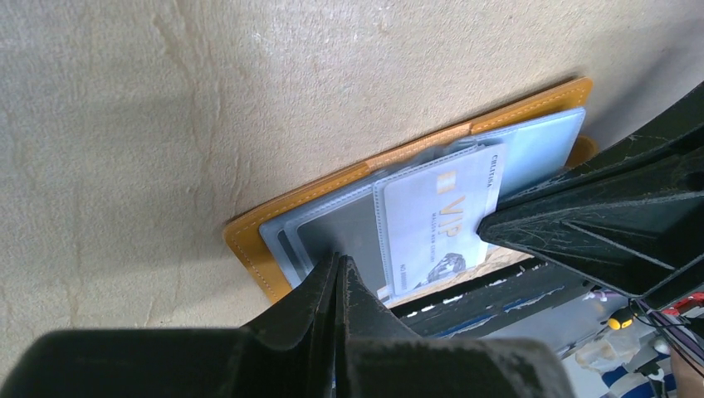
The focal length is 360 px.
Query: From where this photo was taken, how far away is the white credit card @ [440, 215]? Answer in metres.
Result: 0.162 m
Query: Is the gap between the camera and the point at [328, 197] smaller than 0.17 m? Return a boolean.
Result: true
